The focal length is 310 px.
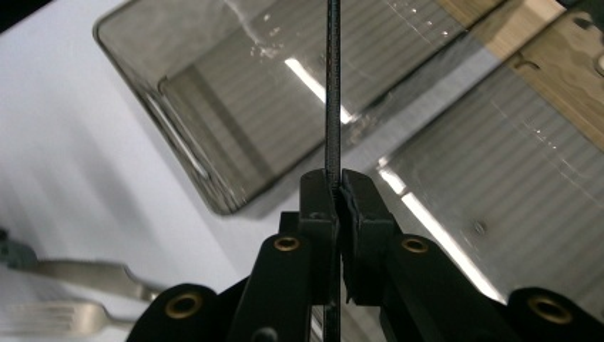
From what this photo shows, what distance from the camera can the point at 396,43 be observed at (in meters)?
0.261

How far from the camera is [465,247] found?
222 millimetres

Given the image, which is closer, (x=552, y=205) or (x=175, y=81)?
(x=552, y=205)

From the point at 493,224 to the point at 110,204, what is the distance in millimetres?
300

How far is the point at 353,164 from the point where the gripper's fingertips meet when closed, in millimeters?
135

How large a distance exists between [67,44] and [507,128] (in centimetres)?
39.8

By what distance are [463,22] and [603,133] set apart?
13.4 centimetres

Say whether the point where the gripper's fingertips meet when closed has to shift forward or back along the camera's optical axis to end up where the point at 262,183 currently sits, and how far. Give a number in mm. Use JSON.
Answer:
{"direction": "forward", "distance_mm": 134}

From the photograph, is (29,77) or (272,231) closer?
(272,231)

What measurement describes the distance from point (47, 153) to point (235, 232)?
186mm

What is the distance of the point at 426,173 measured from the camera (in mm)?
236

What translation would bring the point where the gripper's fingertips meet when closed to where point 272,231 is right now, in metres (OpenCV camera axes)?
(-0.031, 0.040, 0.125)

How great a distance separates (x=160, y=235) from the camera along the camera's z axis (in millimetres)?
245

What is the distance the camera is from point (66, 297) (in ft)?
0.790

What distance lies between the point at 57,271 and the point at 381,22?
33.7cm

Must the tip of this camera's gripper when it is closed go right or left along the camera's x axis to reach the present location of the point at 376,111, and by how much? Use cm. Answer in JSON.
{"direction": "right", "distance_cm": 3.9}

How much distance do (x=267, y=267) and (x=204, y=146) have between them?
0.212 m

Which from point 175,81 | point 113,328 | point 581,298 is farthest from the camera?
point 175,81

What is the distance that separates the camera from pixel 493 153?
23.5 cm

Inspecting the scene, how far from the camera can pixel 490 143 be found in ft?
0.777

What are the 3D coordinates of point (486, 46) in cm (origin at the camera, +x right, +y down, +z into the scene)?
(15.2, -10.2, 25.3)

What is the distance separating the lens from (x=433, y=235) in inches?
8.93

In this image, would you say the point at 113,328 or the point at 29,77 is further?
the point at 29,77

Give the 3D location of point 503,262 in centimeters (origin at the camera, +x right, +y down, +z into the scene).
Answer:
(14.3, 6.5, 21.7)

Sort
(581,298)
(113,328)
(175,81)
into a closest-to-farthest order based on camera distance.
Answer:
(581,298)
(113,328)
(175,81)

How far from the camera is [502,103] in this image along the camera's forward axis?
24.3 cm

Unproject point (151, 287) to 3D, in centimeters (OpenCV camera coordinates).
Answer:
(-11.5, 8.9, 23.7)
